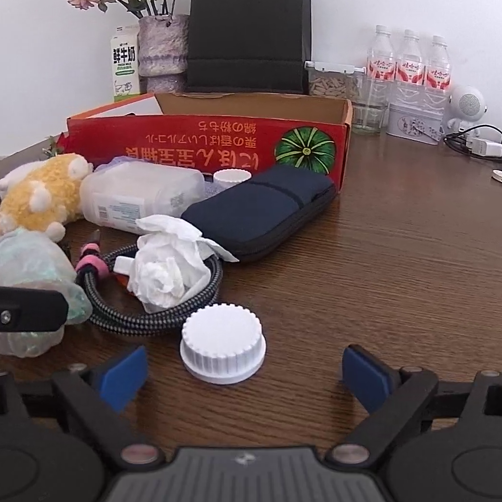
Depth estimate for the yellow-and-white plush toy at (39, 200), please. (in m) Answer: 0.235 m, roughly.
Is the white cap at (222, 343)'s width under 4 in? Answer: Yes.
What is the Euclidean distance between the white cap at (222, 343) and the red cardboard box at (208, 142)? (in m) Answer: About 0.252 m apart.
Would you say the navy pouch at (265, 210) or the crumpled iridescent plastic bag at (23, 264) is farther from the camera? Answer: The navy pouch is further away.
